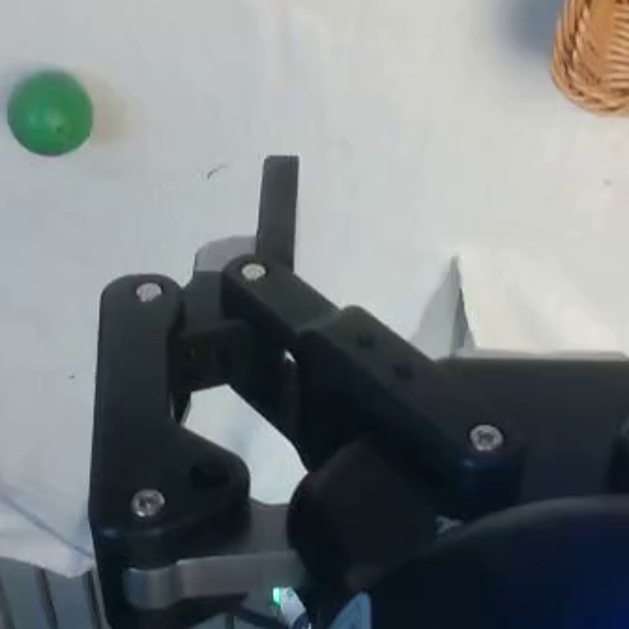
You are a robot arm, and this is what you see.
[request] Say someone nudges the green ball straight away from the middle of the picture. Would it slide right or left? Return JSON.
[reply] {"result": "left"}
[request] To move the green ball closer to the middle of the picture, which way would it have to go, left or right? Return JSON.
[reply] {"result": "right"}
